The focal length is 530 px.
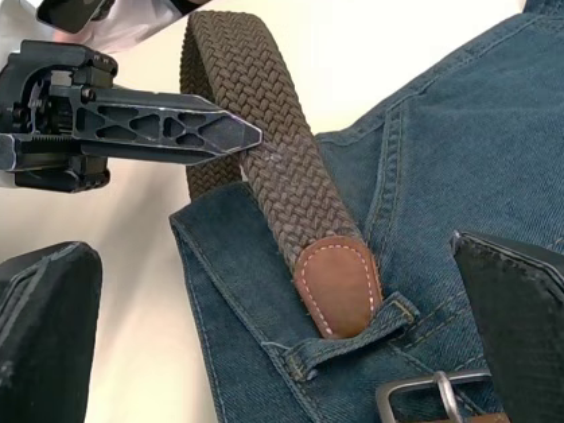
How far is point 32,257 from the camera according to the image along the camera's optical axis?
78 mm

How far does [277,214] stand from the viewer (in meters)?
0.204

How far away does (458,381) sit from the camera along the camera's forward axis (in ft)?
0.536

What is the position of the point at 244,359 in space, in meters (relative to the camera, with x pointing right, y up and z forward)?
(-0.014, -0.056, 0.204)

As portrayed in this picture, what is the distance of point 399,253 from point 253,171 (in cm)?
6.8

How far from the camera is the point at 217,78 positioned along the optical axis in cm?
22.3

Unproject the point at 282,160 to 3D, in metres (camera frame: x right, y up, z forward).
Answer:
(0.000, 0.020, 0.212)

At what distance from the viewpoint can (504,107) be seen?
0.269m

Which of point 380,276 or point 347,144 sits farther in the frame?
point 347,144

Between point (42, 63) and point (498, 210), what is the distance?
19.2 centimetres

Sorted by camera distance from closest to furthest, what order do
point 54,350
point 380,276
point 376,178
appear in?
point 54,350
point 380,276
point 376,178

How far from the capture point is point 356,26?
419mm

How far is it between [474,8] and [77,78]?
0.899 ft

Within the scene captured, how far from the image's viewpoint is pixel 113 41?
2.878 feet

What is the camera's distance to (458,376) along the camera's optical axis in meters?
0.164

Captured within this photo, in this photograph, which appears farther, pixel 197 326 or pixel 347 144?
pixel 347 144

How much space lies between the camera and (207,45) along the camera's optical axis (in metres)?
0.232

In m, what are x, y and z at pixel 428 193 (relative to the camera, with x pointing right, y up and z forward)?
(0.066, 0.008, 0.245)

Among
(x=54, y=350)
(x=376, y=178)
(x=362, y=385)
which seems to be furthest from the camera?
(x=376, y=178)

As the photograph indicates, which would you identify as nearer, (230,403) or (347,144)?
(230,403)

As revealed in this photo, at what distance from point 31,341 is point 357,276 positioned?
146 mm

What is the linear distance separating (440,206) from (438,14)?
0.660ft

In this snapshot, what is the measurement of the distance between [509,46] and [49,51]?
24.0 centimetres
